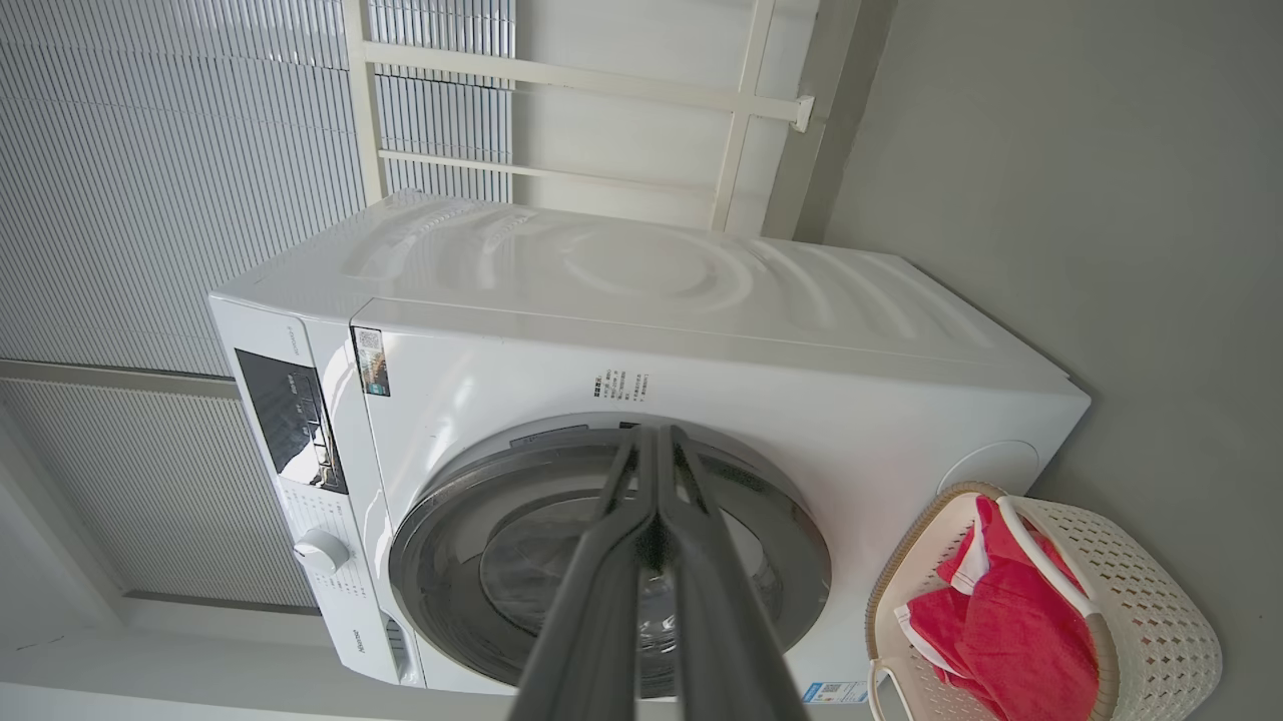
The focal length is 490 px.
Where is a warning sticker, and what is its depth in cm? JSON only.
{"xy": [621, 384], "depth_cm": 45.0}
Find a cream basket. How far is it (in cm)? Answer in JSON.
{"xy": [1151, 632], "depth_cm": 34.9}
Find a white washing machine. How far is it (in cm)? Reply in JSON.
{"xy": [461, 341], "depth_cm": 44.1}
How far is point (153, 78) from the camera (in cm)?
115.3
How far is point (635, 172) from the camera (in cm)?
132.2
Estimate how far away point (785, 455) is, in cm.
48.3
